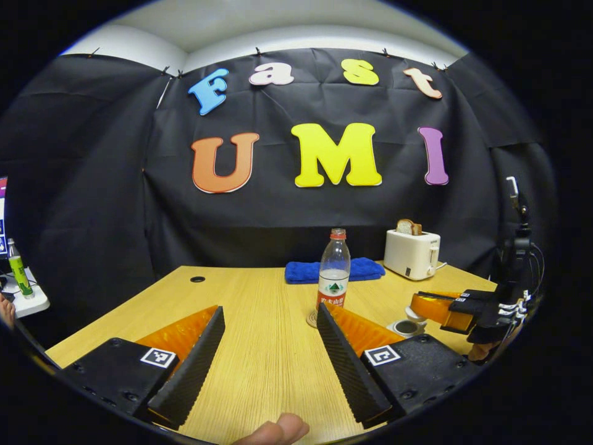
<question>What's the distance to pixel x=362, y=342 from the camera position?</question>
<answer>8.8 cm</answer>
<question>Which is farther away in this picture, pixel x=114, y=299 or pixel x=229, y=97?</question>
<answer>pixel x=229, y=97</answer>
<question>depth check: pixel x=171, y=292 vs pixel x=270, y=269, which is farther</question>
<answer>pixel x=270, y=269</answer>
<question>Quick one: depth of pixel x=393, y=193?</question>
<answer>70.4 cm</answer>
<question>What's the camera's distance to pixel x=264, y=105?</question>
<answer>71.8 cm</answer>
